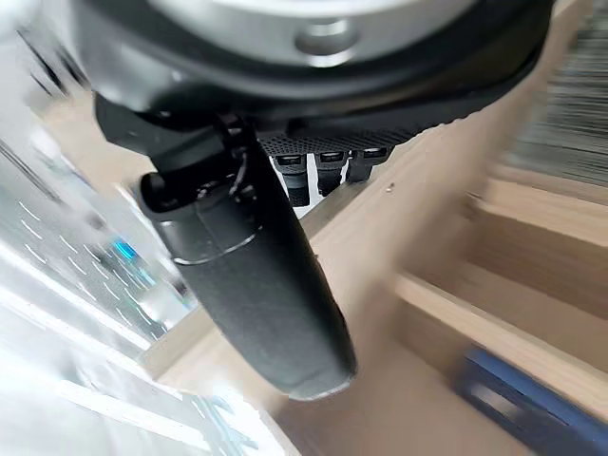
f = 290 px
<question>The spot at pixel (199, 41) — depth? Tell me briefly.</question>
<answer>Roughly 44 millimetres from the viewpoint.</answer>
<question>Tell me which of the spot at pixel (315, 279) and the spot at pixel (598, 93) sits nearer to the lens. Answer in a sentence.</question>
<answer>The spot at pixel (315, 279) is nearer the lens.</answer>
<question>Quick one: how much further out is the spot at pixel (404, 364) than the spot at pixel (247, 254)? Tell me briefly.</question>
<answer>About 498 millimetres further away.</answer>
<question>Which one is more distant from the lens: the spot at pixel (246, 370) or the spot at pixel (197, 361)? Answer in a sentence.</question>
<answer>The spot at pixel (246, 370) is the more distant one.</answer>
<question>The spot at pixel (246, 370) is how far from the spot at pixel (315, 279)? Tell me briefly.</question>
<answer>Estimated: 122 millimetres.</answer>
<question>Compute the norm of the vector from the spot at pixel (199, 41) to the spot at pixel (247, 254). Tell me briefly.</question>
<answer>roughly 40 millimetres</answer>
<question>need distance the spot at pixel (598, 93) to the spot at pixel (404, 364)
Answer in a sentence.</question>
<answer>It's about 566 millimetres.</answer>
